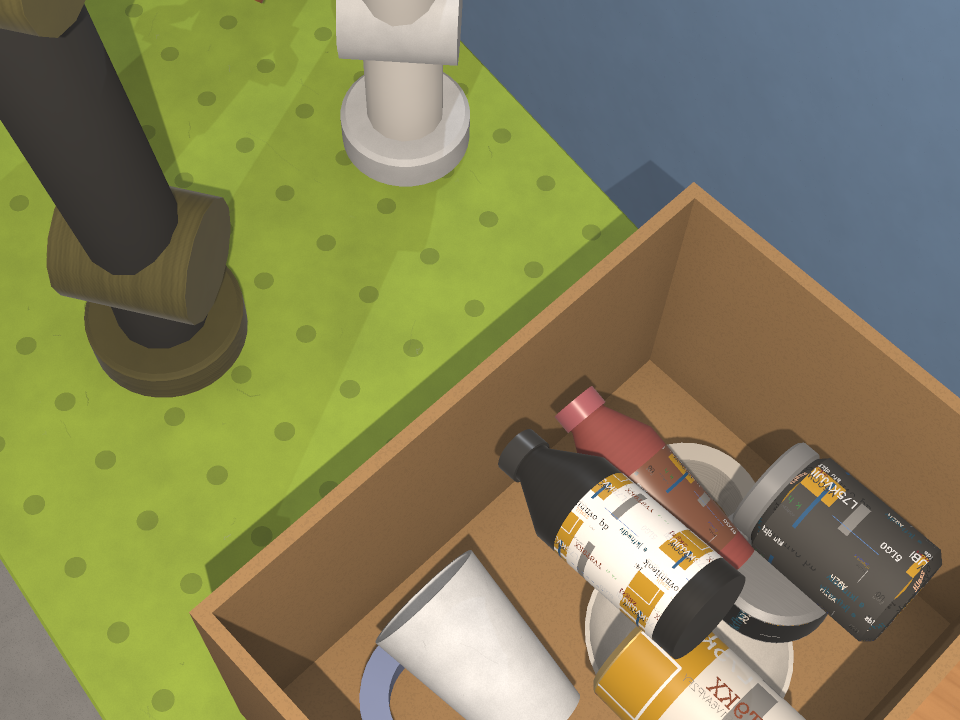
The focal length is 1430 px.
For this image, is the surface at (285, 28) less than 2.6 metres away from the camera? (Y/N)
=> Y
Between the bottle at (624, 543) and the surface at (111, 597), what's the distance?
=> about 0.395 metres
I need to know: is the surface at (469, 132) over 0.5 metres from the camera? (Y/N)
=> Y
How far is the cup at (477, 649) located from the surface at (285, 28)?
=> about 0.605 metres
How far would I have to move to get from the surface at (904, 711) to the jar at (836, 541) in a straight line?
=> about 0.120 metres
